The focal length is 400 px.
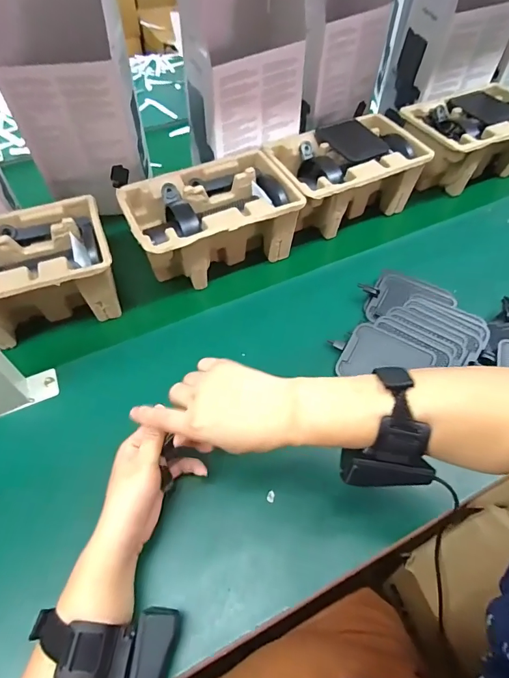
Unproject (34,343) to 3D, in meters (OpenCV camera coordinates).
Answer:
(-0.291, 0.006, 0.517)

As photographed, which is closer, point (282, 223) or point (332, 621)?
point (332, 621)

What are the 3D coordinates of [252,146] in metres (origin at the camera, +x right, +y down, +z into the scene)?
(-0.003, -0.293, 0.595)

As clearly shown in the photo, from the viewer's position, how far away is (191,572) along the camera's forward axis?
374mm

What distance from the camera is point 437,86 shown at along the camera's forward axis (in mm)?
691

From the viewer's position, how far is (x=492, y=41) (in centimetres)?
66.8

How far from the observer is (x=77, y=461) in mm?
492

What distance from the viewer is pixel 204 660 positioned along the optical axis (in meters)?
0.34

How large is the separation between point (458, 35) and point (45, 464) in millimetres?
873

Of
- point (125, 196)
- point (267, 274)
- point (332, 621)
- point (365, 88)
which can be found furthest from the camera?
point (365, 88)

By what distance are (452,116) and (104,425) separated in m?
0.75

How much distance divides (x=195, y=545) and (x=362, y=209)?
55.3cm

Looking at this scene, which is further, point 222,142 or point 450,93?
point 450,93

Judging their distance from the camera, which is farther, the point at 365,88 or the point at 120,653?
the point at 365,88

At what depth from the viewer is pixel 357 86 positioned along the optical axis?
682mm

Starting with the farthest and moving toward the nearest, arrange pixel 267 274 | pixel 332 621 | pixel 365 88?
pixel 365 88 → pixel 267 274 → pixel 332 621

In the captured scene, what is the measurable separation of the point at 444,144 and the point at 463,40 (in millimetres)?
181

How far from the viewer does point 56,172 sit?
58.6cm

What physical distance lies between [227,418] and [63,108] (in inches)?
19.52

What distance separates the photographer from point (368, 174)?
0.56 m

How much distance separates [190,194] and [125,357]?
0.788 ft

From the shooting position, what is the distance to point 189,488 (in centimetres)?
41.8

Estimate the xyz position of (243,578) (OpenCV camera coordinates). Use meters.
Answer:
(-0.010, 0.223, 0.373)
